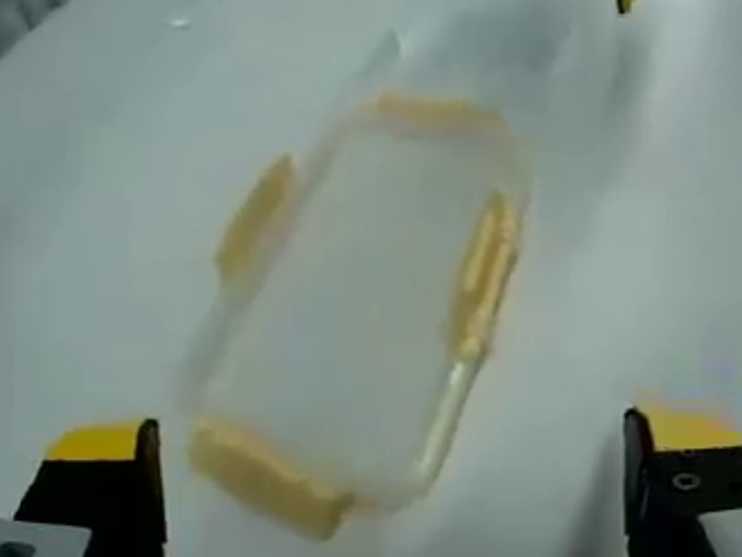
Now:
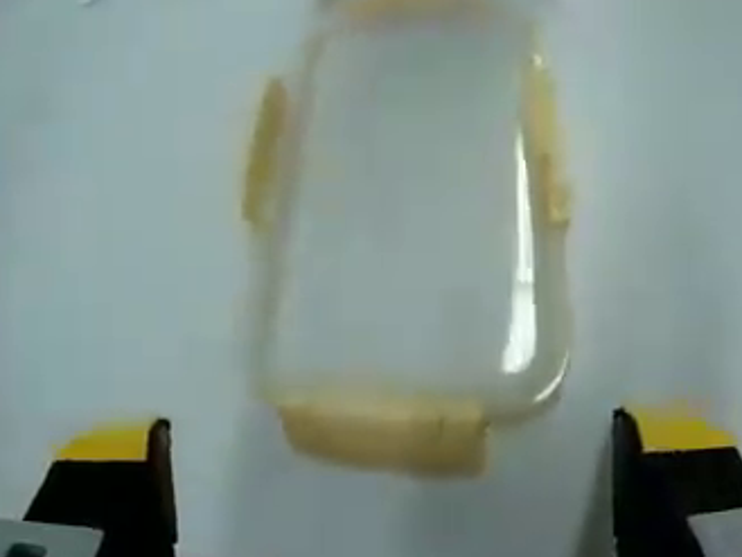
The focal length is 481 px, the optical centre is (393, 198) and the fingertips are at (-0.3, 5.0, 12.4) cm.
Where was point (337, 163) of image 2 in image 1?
[311, 246]
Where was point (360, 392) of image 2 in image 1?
[263, 444]
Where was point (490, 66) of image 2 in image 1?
[470, 197]
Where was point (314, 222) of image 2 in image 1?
[276, 295]
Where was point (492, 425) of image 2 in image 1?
[355, 506]
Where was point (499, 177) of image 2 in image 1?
[434, 302]
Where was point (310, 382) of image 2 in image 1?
[229, 423]
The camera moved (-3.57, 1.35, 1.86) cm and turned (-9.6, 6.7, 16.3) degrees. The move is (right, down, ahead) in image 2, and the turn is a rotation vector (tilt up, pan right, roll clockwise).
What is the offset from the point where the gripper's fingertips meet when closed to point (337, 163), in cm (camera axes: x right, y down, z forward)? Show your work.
In image 1: (311, 246)
Lens distortion: small
With the camera's turn undone = (311, 246) rotated by (9.6, -6.7, -16.3) degrees = (259, 196)
Parallax in x = 259 − 337 = -78 px
Pixels from centre = 259 − 393 = -134 px
Depth = (focal length × move right − pixels from centre × move ahead) / parallax = (481 × (-3.57) − (-134) × 1.86) / (-78) = (-1717.17 − (-249.24)) / (-78) = -1467.93 / (-78) = 18.8 cm
Right of the camera = (x − centre x) × depth / focal length = (337 − 393) × 18.8 / 481 = -2.2 cm
Down from the camera = (y − centre y) × depth / focal length = (163 − 198) × 18.8 / 481 = -1.4 cm
From the fingertips = (right, down, depth) − fingertips = (-2.2, -1.4, 18.8) − (-0.3, 5.0, 12.4) = (-1.9, -6.4, 6.4) cm
Between the fingers? no
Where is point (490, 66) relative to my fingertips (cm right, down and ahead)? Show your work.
In image 1: (470, 197)
Lens distortion: small
With the camera's turn undone = (470, 197) rotated by (9.6, -6.7, -16.3) degrees = (400, 103)
Parallax in x = 400 − 490 = -90 px
Pixels from centre = 400 − 393 = 7 px
Depth = (focal length × move right − pixels from centre × move ahead) / parallax = (481 × (-3.57) − 7 × 1.86) / (-90) = (-1717.17 − 13.02) / (-90) = -1730.19 / (-90) = 19.2 cm
Right of the camera ≈ 4.1 cm
Down from the camera ≈ -5.5 cm
From the fingertips = (right, down, depth) − fingertips = (4.1, -5.5, 19.2) − (-0.3, 5.0, 12.4) = (4.4, -10.5, 6.8) cm
Between the fingers? no
